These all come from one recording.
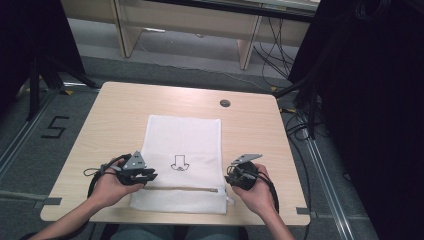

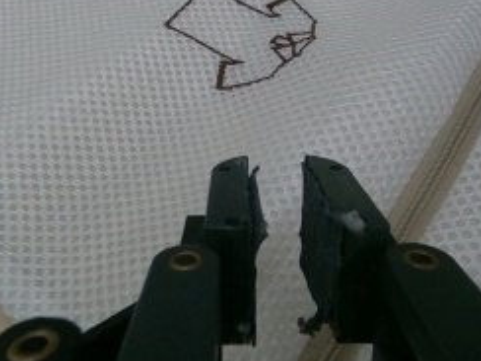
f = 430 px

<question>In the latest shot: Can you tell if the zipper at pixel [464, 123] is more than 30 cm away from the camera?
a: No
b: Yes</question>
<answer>a</answer>
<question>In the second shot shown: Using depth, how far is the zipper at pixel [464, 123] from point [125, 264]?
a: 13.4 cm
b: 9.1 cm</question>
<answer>a</answer>
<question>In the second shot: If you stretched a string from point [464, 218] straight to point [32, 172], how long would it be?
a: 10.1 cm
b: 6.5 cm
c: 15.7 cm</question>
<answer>c</answer>
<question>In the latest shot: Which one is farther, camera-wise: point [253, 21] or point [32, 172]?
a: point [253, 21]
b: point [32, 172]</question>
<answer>a</answer>
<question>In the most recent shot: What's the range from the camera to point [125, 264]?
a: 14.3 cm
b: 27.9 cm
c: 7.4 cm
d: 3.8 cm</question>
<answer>a</answer>
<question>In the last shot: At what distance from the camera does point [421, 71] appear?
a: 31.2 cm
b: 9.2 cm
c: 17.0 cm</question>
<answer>c</answer>
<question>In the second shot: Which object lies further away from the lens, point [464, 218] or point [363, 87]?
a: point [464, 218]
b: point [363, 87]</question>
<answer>b</answer>
